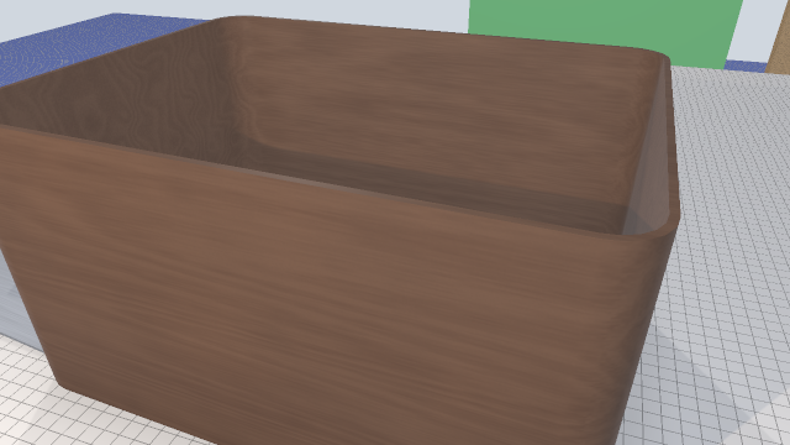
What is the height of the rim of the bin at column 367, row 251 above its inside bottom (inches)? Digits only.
5.8
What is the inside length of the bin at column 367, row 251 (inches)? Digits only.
11.1
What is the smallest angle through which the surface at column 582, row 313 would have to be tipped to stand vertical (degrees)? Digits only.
0
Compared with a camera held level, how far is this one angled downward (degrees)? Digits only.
31
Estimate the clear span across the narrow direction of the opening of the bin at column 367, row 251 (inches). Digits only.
8.2
